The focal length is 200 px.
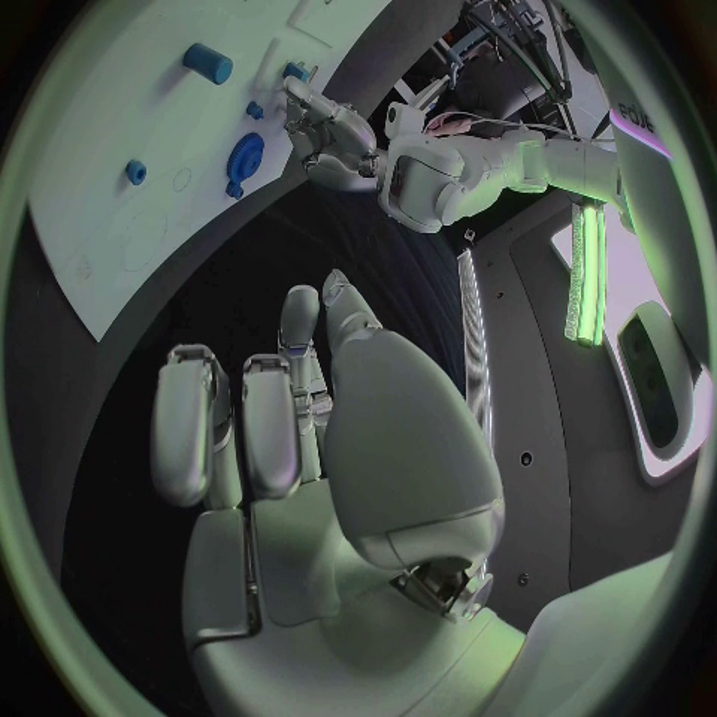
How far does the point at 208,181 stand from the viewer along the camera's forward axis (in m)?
0.166

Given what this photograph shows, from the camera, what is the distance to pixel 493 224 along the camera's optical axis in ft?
7.787

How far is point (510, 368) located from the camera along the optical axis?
1415 mm

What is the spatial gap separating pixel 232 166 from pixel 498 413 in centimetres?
180.9

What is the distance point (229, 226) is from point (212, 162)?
0.173m

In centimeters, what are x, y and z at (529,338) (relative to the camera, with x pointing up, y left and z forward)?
(15.1, -153.8, 136.2)

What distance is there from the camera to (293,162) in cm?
34.9

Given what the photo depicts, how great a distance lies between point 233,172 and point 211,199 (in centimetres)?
4.3

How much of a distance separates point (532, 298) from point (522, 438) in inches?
45.09

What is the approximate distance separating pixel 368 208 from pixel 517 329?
1569 mm

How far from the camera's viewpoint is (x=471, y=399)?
159.3cm

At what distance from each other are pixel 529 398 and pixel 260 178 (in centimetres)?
180.2

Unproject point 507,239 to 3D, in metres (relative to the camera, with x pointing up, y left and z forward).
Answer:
(1.312, -2.094, 2.090)

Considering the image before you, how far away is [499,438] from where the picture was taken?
4.021 feet

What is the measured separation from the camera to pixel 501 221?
7.493ft

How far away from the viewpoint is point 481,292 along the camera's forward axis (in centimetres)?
212.4

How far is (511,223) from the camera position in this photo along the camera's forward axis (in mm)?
2127

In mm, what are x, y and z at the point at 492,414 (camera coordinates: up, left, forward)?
(-351, -1112, 1371)
